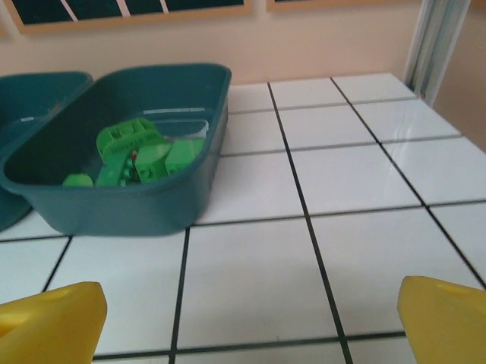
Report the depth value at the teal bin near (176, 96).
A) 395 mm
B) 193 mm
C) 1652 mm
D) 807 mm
A

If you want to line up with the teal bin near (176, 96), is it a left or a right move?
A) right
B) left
B

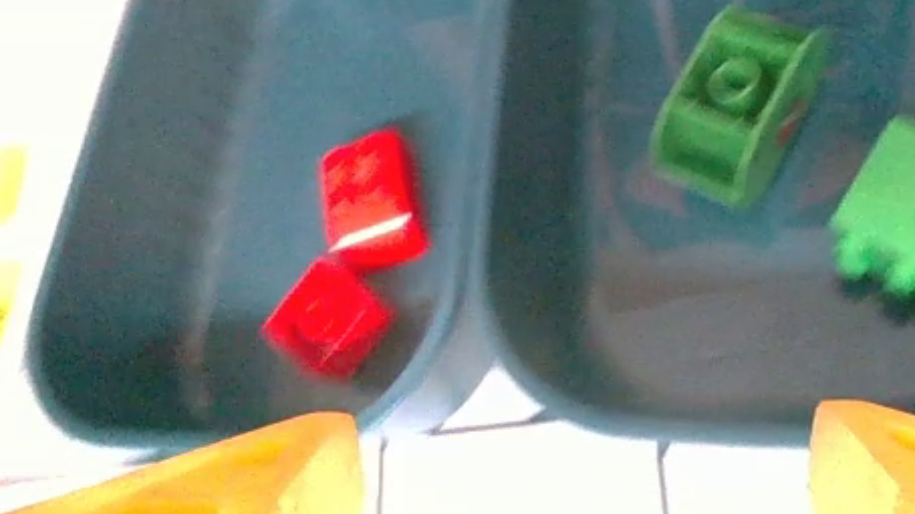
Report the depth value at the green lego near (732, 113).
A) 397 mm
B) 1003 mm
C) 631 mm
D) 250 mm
D

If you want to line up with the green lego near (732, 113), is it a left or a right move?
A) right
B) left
A

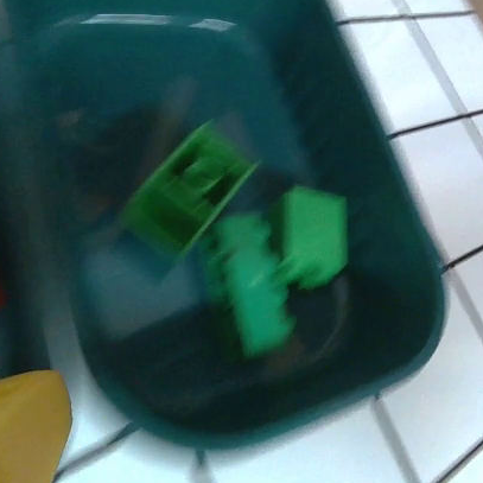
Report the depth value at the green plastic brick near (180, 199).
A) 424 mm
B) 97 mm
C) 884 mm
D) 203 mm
D

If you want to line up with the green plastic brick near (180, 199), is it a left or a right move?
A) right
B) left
B

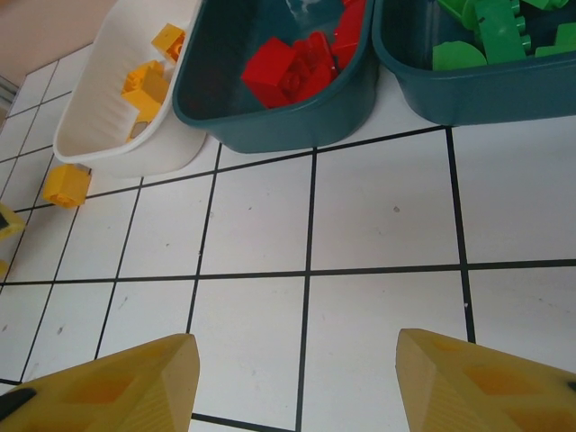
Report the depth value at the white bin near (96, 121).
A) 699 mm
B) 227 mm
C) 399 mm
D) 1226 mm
C

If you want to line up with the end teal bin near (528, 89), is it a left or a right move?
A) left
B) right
B

